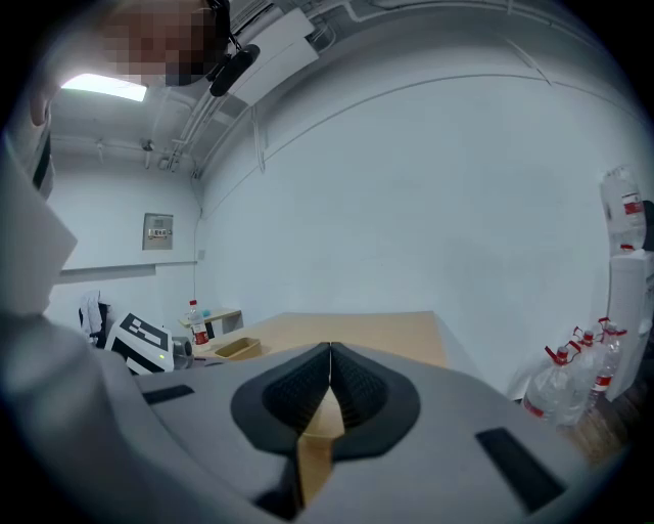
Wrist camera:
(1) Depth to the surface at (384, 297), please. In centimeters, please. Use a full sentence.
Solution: From the viewpoint of this photo, the surface at (384, 297) is 80.6 cm away.
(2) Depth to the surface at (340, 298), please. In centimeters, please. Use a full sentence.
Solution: From the viewpoint of this photo, the surface at (340, 298) is 93.9 cm away.
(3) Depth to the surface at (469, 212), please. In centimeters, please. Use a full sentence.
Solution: From the viewpoint of this photo, the surface at (469, 212) is 57.9 cm away.
